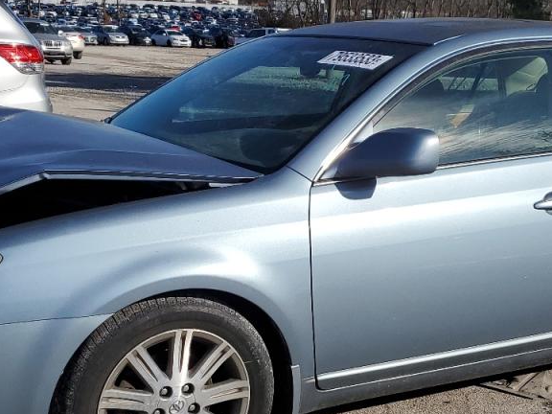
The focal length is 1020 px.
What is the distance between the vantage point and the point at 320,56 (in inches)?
169

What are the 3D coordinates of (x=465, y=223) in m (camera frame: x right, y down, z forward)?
(0.70, 0.06, 3.77)

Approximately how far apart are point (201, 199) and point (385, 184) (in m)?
0.68

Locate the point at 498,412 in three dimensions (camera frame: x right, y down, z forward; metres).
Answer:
(0.94, 0.87, 4.23)

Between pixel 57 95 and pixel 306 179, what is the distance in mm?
16201

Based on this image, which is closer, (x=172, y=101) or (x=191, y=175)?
(x=191, y=175)

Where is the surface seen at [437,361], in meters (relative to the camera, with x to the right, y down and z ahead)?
(0.61, 0.59, 3.82)

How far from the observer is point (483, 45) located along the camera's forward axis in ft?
13.3

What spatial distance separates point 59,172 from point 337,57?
1408 mm

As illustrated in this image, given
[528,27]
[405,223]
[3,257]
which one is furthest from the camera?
[528,27]

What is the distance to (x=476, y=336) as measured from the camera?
153 inches

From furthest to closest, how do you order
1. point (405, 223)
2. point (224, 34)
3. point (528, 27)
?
point (224, 34), point (528, 27), point (405, 223)

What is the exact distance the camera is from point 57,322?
3.10 metres

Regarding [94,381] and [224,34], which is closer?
[94,381]

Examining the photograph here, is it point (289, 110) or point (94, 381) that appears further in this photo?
point (289, 110)

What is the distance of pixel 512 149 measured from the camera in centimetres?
400

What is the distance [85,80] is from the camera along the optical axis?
81.5ft

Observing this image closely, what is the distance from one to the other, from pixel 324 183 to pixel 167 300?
706 mm

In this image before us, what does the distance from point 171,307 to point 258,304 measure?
0.31 meters

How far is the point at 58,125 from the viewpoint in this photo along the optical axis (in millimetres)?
4049

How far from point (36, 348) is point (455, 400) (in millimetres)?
2008

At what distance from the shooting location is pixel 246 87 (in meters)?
4.37

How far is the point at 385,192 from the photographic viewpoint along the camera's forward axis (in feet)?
11.9
